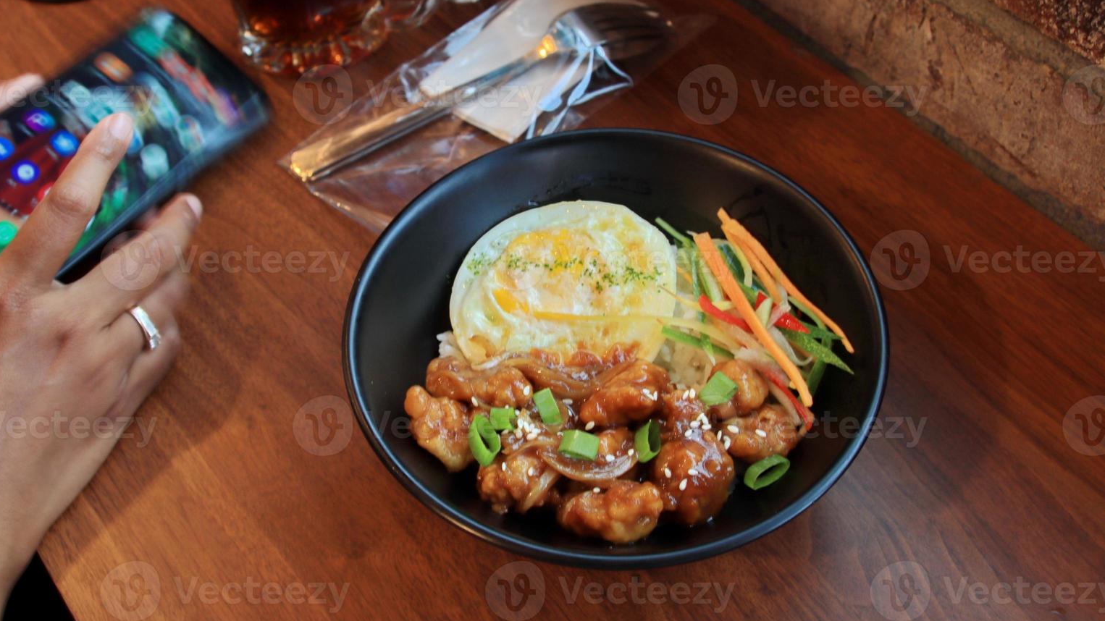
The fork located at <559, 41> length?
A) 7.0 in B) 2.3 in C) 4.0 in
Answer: A) 7.0 in
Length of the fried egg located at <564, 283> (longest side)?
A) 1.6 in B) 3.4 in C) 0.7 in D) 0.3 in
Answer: B) 3.4 in
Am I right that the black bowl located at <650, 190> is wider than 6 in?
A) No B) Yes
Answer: B) Yes
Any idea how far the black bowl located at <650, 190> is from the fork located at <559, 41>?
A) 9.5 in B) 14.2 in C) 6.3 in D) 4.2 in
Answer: D) 4.2 in
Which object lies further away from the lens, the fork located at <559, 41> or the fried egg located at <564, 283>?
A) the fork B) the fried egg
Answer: A) the fork
